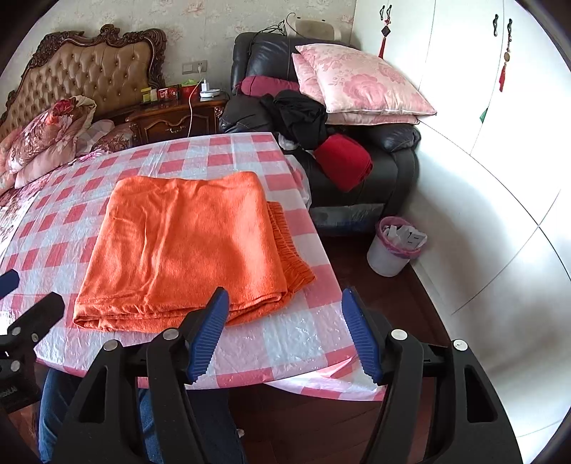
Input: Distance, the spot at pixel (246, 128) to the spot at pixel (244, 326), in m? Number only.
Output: 0.682
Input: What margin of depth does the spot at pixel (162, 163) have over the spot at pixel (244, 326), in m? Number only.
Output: 0.214
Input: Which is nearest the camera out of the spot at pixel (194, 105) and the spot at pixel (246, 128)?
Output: spot at pixel (246, 128)
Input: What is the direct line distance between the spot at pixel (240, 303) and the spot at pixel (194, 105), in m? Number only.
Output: 1.133
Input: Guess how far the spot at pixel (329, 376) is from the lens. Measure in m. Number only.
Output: 0.213
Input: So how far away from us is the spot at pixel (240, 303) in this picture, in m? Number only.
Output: 0.206
